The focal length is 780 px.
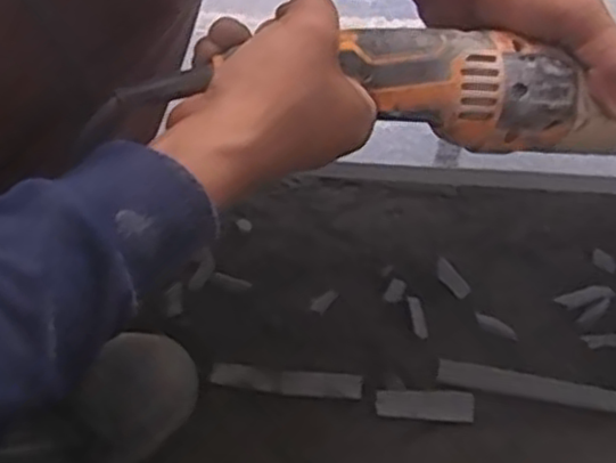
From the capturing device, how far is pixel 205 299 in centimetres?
72.1

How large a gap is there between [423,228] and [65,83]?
1.472 feet

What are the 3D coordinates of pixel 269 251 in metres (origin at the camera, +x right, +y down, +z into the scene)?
(-0.039, 0.019, 0.752)

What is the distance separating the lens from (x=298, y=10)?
384 millimetres

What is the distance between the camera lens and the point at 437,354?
683 mm

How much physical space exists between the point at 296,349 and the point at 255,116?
0.364 meters

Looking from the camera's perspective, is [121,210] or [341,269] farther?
[341,269]

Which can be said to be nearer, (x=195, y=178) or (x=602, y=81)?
(x=195, y=178)

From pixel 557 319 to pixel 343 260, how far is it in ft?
0.634

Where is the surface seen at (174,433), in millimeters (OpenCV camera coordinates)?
(-110, 165, 635)

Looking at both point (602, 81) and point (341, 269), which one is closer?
point (602, 81)

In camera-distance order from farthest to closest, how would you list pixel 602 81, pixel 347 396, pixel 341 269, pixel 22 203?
pixel 341 269, pixel 347 396, pixel 602 81, pixel 22 203

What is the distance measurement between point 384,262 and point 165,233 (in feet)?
1.461

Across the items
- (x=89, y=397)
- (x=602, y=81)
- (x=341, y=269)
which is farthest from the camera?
(x=341, y=269)

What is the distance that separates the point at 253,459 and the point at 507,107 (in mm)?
351

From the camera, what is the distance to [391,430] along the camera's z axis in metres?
0.634

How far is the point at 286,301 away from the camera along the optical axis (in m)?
0.717

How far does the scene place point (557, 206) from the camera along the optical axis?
790 millimetres

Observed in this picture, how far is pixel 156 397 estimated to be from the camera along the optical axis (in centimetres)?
60.9

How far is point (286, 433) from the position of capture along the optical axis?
638 mm

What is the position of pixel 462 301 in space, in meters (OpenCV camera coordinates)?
(0.136, 0.063, 0.723)

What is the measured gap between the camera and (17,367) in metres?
0.272

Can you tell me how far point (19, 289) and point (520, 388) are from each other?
0.488 metres
